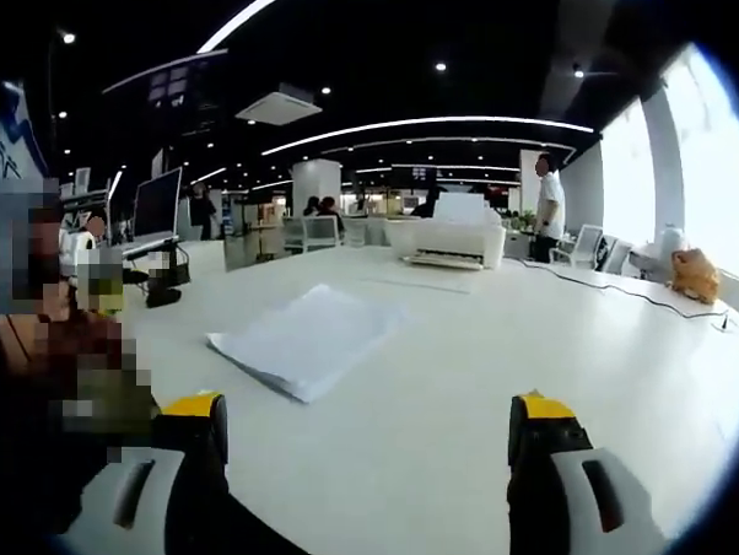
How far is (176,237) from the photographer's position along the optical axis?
675mm

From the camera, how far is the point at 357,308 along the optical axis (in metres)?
0.472

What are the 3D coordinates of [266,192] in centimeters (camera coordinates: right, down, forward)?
(-231.6, -194.4, 532.4)

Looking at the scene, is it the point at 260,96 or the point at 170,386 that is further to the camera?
the point at 260,96

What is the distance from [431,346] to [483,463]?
19.4 cm

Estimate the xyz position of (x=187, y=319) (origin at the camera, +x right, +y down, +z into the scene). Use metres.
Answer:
(-0.347, 0.079, 0.399)

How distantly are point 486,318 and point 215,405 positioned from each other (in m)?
0.433

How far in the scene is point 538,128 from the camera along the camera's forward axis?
3.547m

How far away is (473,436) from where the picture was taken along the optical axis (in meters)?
0.176

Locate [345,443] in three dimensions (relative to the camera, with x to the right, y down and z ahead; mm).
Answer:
(-19, 134, 177)

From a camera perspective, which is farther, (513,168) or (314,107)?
(513,168)

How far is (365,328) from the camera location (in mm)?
392

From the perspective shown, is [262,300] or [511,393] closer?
[511,393]

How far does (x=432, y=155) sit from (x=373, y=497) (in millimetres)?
6523

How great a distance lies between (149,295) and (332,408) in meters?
0.566

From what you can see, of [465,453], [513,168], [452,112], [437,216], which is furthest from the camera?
[513,168]

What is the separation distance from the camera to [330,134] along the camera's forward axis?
14.433 ft

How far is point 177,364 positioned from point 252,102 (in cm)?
355.5

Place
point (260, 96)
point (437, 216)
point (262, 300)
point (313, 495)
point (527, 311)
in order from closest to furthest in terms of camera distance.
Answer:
point (313, 495) < point (527, 311) < point (262, 300) < point (437, 216) < point (260, 96)

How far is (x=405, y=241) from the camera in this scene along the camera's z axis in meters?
0.937

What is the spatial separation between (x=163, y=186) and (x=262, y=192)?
5.182 meters

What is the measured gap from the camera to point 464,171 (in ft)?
17.991

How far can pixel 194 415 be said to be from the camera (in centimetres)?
6.9
